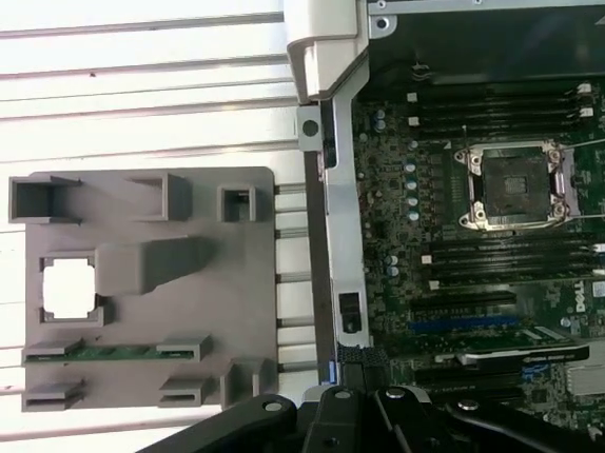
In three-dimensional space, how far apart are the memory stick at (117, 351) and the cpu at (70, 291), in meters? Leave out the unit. 0.064
